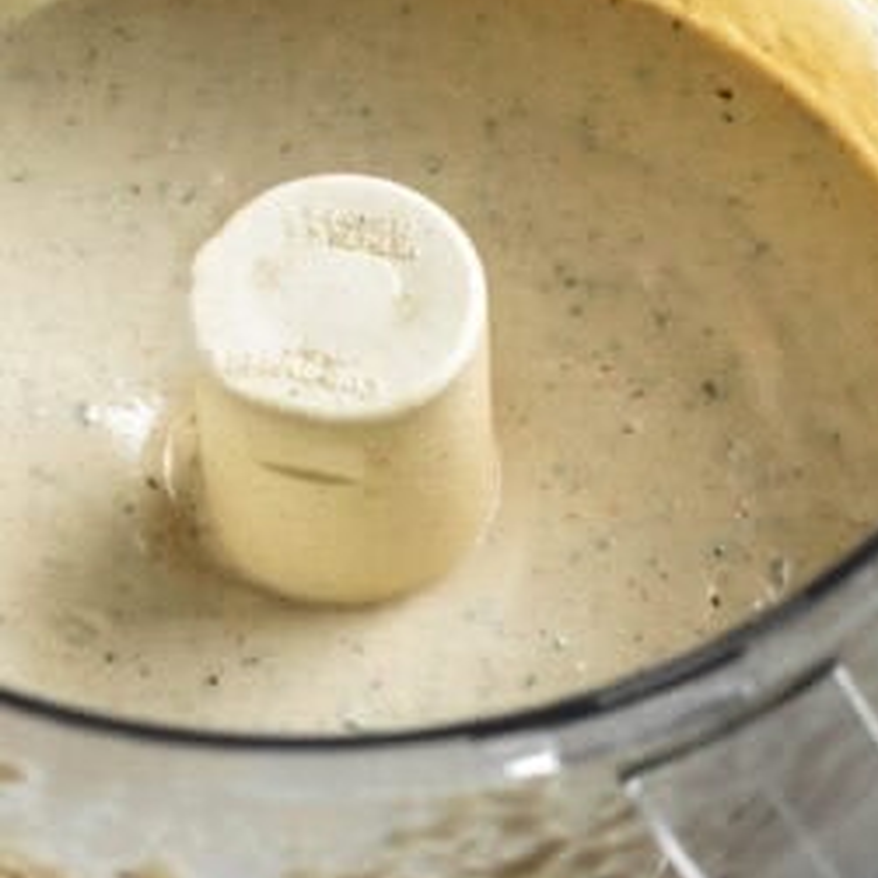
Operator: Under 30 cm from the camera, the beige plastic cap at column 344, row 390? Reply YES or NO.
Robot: NO
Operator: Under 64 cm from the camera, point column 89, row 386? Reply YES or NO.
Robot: NO
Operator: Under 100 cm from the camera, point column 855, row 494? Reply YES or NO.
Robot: YES
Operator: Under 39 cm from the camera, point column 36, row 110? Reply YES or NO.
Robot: NO
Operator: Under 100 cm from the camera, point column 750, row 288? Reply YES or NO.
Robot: YES
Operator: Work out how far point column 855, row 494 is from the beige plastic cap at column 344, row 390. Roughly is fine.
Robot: ~10 cm
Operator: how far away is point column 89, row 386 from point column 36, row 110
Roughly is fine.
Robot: ~7 cm
